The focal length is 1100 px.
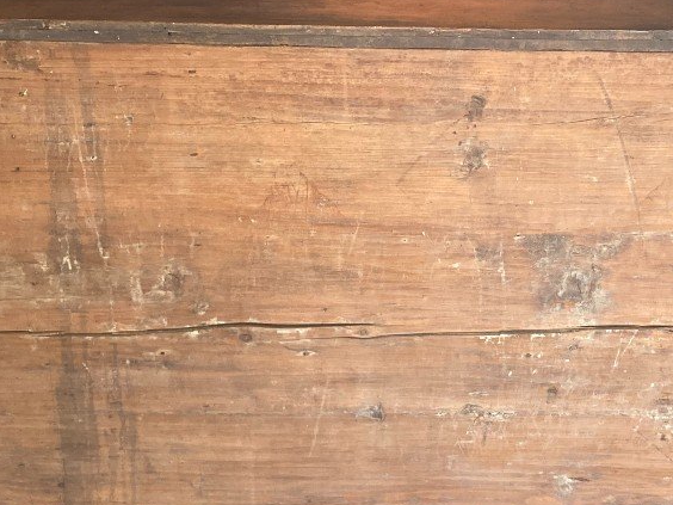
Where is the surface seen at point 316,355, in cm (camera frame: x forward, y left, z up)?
(143, 2, -13)

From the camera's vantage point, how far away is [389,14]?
51.2 inches

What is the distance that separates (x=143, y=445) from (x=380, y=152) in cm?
52

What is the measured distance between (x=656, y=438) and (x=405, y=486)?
1.13 feet

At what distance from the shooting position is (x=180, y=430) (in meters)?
1.48

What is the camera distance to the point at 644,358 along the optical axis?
141 cm

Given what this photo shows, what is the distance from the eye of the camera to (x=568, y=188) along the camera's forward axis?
51.8 inches

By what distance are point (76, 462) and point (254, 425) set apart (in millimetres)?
246

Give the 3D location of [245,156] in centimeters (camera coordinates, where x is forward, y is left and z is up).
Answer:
(132, 11, 11)

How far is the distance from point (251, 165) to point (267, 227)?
0.08 m

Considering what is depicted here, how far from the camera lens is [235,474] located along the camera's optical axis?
4.93ft

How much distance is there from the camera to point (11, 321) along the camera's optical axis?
1433 millimetres

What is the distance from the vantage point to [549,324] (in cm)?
139

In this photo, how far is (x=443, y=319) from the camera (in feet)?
4.57

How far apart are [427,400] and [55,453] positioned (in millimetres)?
502

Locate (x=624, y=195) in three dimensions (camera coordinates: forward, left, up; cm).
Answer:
(132, -35, 7)

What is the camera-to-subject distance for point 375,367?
143 cm

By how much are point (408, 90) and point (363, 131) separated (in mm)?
74
